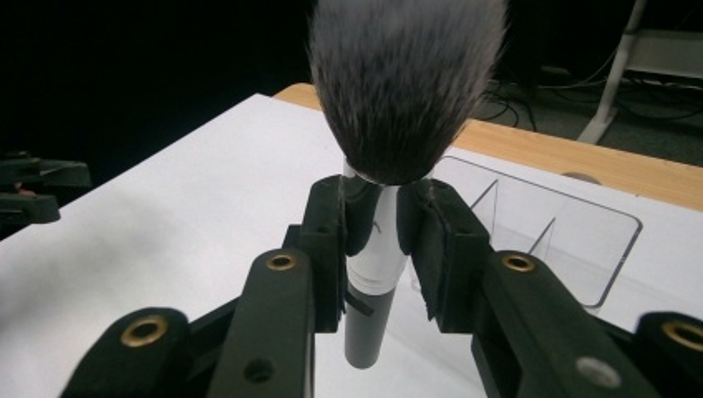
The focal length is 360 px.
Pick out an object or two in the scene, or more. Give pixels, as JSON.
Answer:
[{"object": "makeup brush", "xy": [390, 156]}]

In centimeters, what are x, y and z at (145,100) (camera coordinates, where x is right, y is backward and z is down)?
(-60.5, -105.4, -28.9)

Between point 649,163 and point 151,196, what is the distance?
0.610 metres

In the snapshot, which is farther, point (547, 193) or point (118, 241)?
point (118, 241)

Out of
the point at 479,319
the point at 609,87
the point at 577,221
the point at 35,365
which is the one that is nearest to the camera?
the point at 479,319

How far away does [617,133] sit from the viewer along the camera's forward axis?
4.786 ft

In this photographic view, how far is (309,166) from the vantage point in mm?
475

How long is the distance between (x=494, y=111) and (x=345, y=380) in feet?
5.676

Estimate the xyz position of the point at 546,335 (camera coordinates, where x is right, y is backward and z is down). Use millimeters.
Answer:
(29, -53, 20)

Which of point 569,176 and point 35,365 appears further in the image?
point 569,176

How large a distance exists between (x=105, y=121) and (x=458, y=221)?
1.168 metres

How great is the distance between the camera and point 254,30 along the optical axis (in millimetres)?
1258

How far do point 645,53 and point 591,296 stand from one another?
1480 mm

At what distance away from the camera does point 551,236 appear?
247 mm

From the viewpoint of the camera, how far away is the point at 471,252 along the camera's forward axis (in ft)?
0.250

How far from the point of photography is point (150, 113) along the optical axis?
1.078m

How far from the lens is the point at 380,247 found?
9.4 centimetres

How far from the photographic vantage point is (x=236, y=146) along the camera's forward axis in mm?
548
